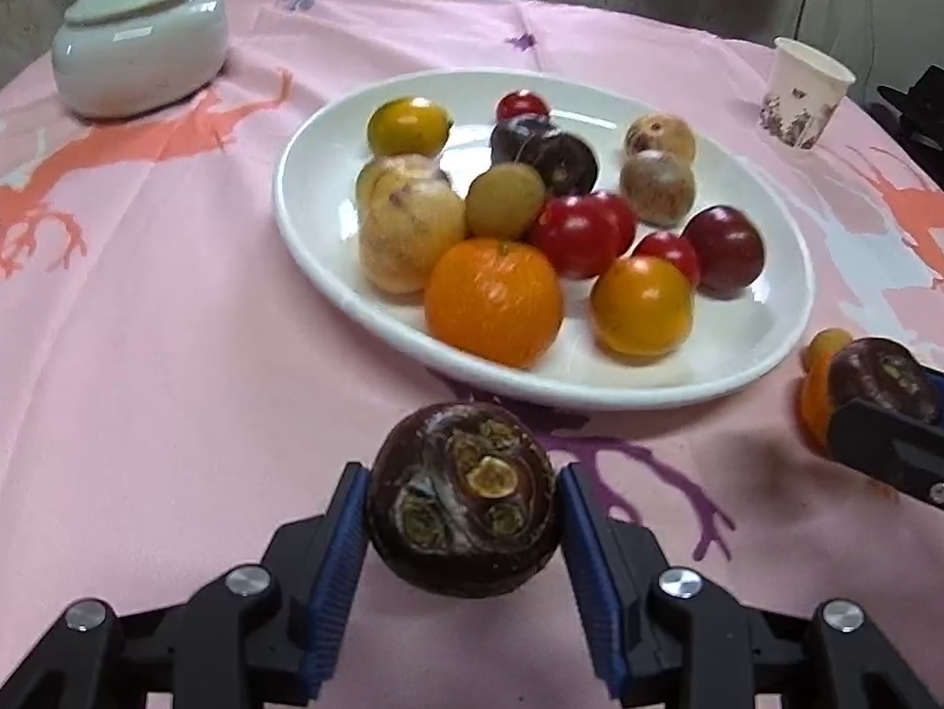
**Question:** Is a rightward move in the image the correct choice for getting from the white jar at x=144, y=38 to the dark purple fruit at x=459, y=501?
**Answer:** yes

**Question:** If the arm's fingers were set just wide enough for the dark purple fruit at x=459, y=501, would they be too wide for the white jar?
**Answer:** no

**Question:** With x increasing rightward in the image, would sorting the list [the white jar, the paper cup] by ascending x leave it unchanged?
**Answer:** yes

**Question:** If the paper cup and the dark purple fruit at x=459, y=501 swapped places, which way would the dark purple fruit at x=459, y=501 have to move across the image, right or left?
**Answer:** right

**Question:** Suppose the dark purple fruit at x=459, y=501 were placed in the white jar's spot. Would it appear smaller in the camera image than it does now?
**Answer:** yes

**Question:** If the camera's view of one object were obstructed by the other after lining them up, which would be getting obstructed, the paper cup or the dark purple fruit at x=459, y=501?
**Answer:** the paper cup

